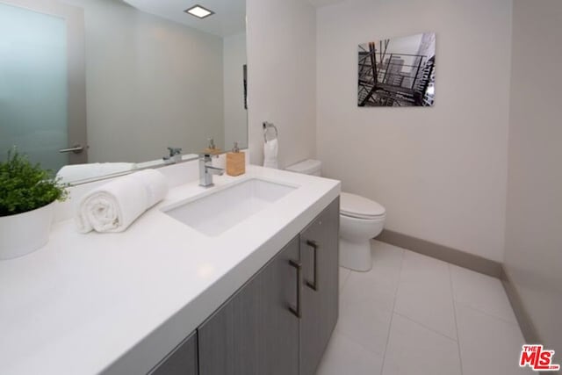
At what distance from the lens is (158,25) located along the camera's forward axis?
3.69 feet

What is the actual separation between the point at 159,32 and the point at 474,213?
7.21 feet

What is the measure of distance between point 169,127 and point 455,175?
191 cm

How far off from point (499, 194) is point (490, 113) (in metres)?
0.54

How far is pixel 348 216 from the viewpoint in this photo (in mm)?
1852

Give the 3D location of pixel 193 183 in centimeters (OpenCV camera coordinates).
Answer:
(-40, -2, 125)

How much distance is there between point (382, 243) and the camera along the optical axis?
2355 mm

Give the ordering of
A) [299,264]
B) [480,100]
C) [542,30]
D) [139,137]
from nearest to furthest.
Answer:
[299,264], [139,137], [542,30], [480,100]

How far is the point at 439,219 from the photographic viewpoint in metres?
2.07

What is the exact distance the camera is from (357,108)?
230 cm

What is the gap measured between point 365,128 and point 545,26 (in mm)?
1184

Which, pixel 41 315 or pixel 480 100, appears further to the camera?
pixel 480 100

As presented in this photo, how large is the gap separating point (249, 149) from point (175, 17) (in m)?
0.80

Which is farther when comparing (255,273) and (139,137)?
(139,137)

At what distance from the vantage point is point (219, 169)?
117 centimetres

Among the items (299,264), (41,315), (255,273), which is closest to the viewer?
(41,315)

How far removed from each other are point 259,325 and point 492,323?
1495mm

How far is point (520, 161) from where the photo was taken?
1523 mm

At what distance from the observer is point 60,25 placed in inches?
32.6

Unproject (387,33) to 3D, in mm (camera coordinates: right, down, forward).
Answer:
(817, -1176, 2066)

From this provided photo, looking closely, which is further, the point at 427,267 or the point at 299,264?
the point at 427,267

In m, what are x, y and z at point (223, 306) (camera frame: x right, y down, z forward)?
(-0.12, 0.24, 0.55)

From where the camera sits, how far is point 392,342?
53.9 inches
